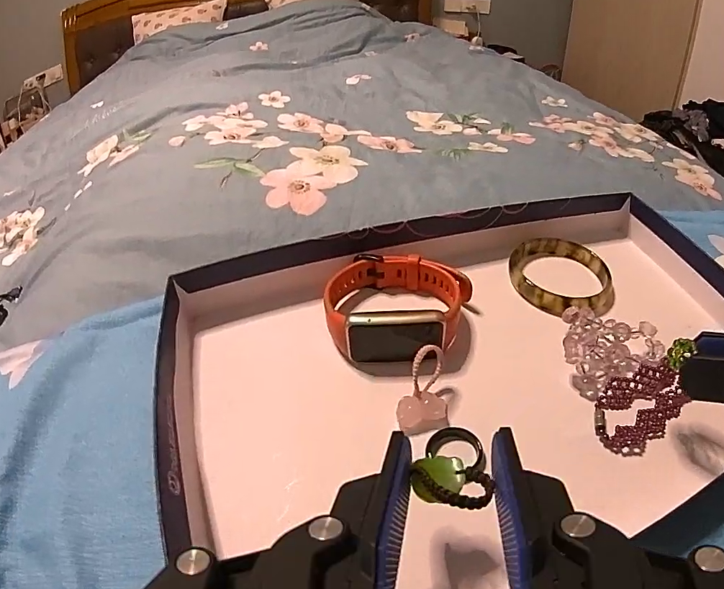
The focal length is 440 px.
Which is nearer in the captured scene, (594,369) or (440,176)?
(594,369)

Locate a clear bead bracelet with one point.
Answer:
(611,345)

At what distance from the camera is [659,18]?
1.396 meters

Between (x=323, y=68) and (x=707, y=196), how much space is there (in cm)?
97.1

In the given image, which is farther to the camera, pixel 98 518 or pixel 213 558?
pixel 98 518

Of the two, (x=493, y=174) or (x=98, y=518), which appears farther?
(x=493, y=174)

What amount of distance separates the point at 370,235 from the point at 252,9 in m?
1.939

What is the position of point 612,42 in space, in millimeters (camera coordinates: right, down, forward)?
(1200, -1350, 1745)

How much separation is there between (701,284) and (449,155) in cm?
41.2

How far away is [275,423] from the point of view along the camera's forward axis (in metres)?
0.181

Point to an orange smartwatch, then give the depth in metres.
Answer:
(399, 316), 0.188 metres

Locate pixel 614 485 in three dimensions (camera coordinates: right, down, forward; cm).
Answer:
(9.8, 7.6, 14.3)

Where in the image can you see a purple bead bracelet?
(640, 402)

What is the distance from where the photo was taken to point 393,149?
594mm

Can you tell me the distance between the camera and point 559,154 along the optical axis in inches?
23.78

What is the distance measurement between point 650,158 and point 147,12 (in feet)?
6.743

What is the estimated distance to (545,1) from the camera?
1.945 m

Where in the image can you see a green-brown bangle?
[560,284]

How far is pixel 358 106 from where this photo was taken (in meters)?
0.807

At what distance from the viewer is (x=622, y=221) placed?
0.271 m

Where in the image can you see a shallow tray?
(179, 370)

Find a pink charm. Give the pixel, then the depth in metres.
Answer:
(424,406), 0.174 metres

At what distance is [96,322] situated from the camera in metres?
0.235
